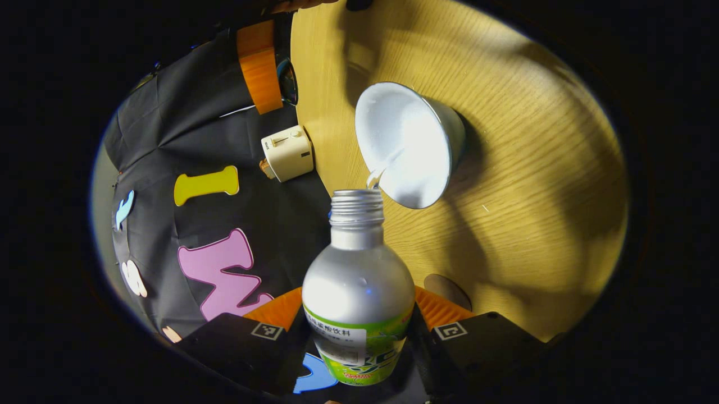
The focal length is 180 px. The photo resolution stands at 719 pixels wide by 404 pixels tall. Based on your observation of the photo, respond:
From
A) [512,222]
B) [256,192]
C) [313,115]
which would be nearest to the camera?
[512,222]

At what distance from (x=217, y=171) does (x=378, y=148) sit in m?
0.60

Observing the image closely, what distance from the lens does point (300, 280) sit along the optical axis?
46.8 cm

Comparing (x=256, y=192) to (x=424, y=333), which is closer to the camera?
(x=424, y=333)

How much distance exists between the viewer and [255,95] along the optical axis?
98 millimetres

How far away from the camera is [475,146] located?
9.2 centimetres

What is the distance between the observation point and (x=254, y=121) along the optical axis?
49.4cm

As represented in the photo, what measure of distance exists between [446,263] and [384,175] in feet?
0.48

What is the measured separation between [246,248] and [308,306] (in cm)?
47.9

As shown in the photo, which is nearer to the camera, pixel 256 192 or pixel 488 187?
pixel 488 187

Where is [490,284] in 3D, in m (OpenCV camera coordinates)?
(0.127, 0.087, 0.124)

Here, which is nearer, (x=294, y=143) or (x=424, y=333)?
(x=424, y=333)

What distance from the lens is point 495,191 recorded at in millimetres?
94

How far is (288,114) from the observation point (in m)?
0.56

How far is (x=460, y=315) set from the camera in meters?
0.07

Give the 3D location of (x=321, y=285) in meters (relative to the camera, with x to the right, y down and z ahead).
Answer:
(-0.018, 0.044, 0.078)

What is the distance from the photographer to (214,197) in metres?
0.46

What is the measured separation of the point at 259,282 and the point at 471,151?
1.844 ft

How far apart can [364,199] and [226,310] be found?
0.59m

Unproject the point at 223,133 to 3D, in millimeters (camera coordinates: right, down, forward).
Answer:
(-468, -283, 438)

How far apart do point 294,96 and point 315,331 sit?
0.20m

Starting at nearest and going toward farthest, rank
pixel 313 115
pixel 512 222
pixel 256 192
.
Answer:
pixel 512 222 → pixel 313 115 → pixel 256 192

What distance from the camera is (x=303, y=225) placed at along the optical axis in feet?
1.80
